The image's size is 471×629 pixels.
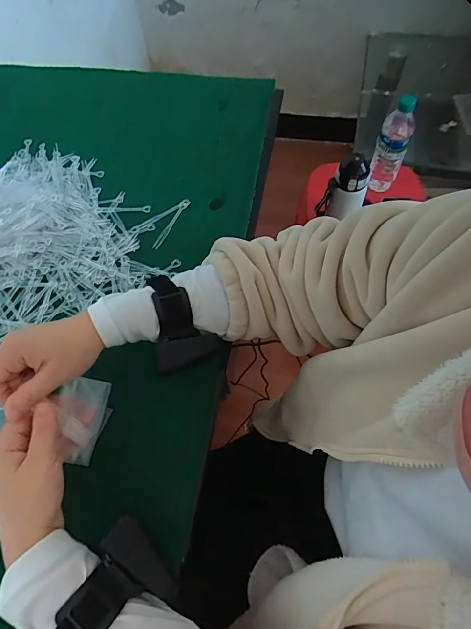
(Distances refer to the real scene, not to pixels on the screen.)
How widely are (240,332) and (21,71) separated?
696mm

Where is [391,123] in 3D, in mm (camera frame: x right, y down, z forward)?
(320, -391, 781)

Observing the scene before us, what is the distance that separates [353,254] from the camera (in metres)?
0.34

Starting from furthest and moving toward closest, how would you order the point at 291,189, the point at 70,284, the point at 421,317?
the point at 291,189 > the point at 70,284 > the point at 421,317

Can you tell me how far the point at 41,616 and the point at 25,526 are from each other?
0.06 meters

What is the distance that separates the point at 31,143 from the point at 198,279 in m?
0.42

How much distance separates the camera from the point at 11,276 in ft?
1.60

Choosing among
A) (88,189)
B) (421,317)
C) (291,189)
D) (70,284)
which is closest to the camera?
(421,317)

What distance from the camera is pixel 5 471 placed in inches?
12.29

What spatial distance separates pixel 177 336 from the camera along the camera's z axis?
0.40m

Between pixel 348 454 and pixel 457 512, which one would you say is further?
pixel 348 454

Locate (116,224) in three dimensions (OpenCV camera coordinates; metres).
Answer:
(-0.164, -0.123, 0.523)

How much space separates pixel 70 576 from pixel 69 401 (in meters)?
0.14

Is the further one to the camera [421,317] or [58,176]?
[58,176]

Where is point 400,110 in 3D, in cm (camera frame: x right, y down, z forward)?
(32.8, -40.3, 75.3)

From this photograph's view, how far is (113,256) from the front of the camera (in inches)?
19.53

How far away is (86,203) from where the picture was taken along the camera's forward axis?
1.783 ft

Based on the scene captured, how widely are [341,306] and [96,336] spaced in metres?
0.24

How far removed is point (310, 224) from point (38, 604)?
397 millimetres

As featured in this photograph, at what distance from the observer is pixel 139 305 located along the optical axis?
37.7cm

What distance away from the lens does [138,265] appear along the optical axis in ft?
1.62

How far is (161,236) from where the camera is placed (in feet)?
1.70

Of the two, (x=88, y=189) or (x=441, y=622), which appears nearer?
(x=441, y=622)
